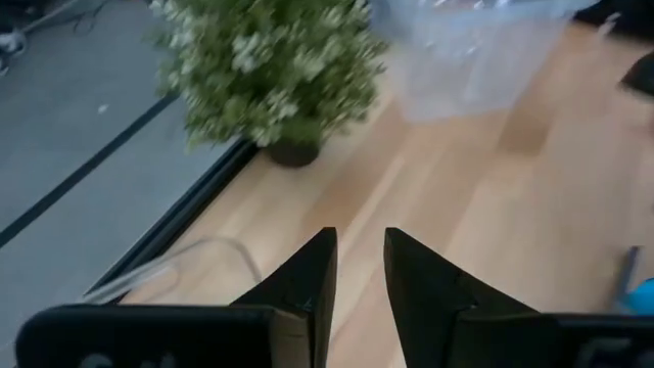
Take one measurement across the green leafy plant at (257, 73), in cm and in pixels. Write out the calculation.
Physical size ≈ 18.6 cm
Endpoints: (158, 73), (378, 73)
Size in the image = 378 - 158 = 220 px
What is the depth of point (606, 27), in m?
0.48
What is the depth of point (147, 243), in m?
0.33
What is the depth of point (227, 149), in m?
0.39
